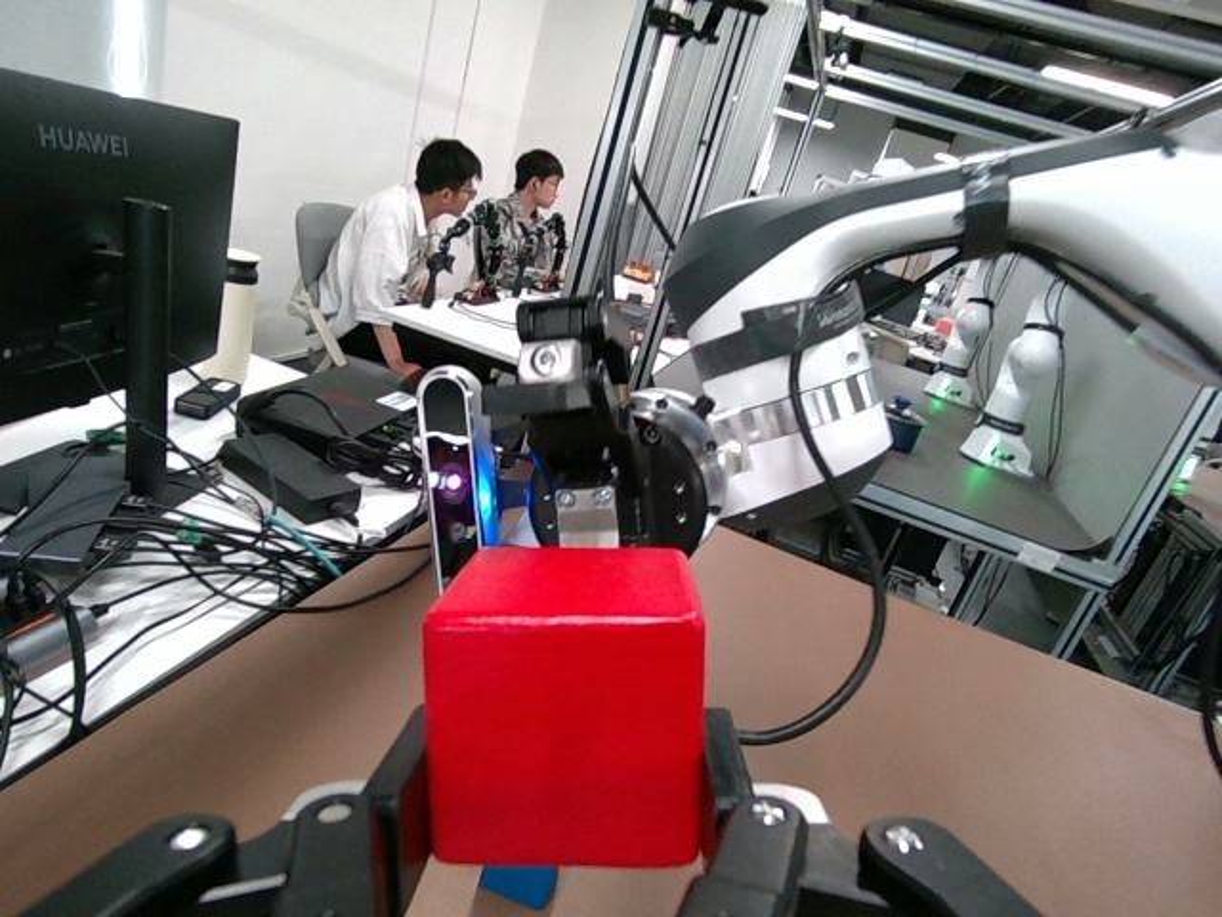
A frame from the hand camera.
If a cloth is pulled across the picture starting from the right edge, which gets covered first: the black monitor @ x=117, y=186 or the blue block @ x=527, y=887?
A) the blue block
B) the black monitor
Answer: A) the blue block
If a robot correctly reported which side of the black monitor the red block @ x=562, y=650 is on, what did it report, left or right?
A) left
B) right
Answer: B) right
For the black monitor and the red block @ x=562, y=650 to be equally far from the camera by moving only the black monitor, should the black monitor go toward the camera or away from the camera?
A) away from the camera
B) toward the camera
Answer: B) toward the camera
